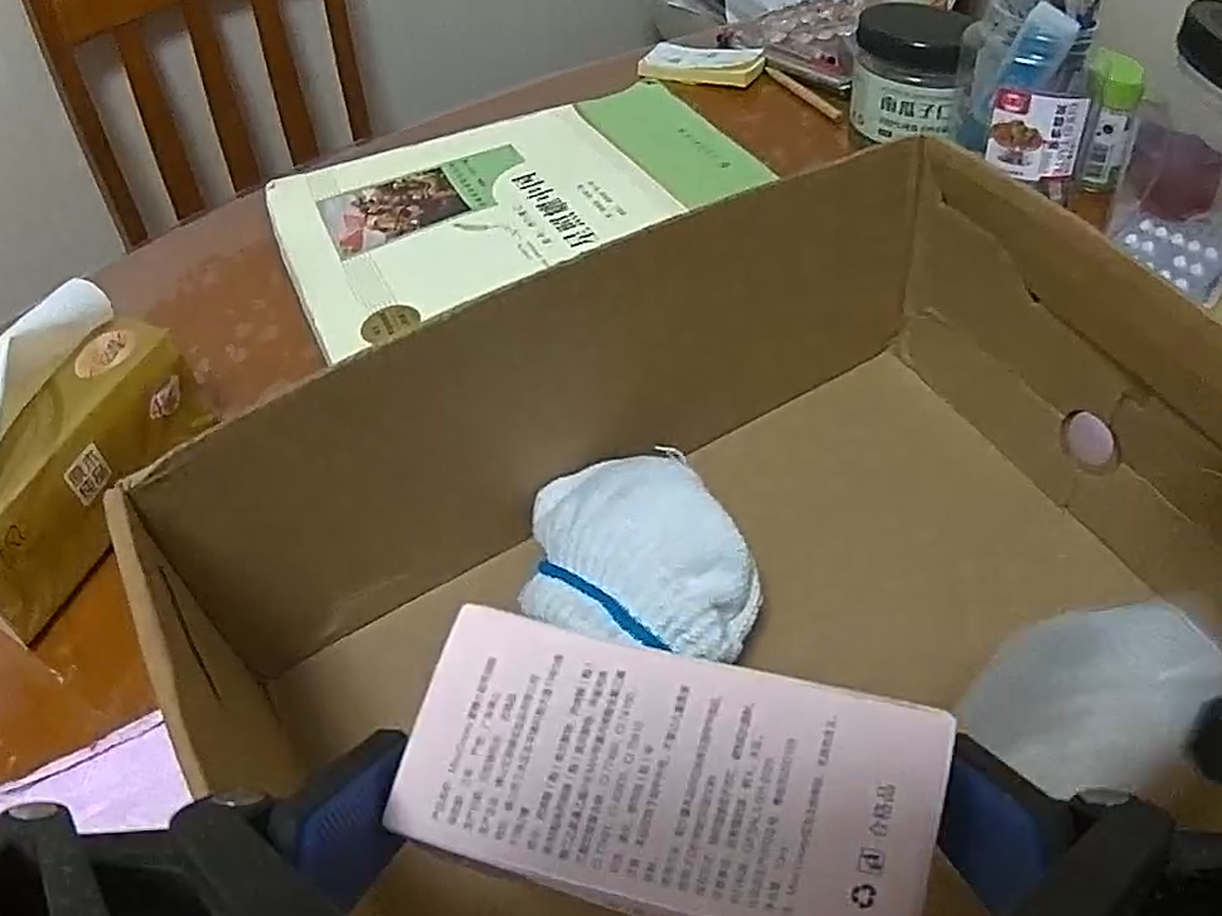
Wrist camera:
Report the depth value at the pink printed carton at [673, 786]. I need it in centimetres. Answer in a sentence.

Seen from the camera, the pink printed carton at [673, 786] lies at a depth of 11.4 centimetres.

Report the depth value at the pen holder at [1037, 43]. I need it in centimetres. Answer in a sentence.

Seen from the camera, the pen holder at [1037, 43] lies at a depth of 35.6 centimetres.

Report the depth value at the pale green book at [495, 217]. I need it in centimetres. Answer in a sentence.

Seen from the camera, the pale green book at [495, 217] lies at a depth of 39.7 centimetres.

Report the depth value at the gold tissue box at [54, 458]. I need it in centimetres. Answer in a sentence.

Seen from the camera, the gold tissue box at [54, 458] lies at a depth of 28.2 centimetres.

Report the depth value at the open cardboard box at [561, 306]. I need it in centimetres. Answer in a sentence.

Seen from the camera, the open cardboard box at [561, 306] lies at a depth of 24.9 centimetres.

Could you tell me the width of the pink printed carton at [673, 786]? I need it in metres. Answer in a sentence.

The real width of the pink printed carton at [673, 786] is roughly 0.033 metres.

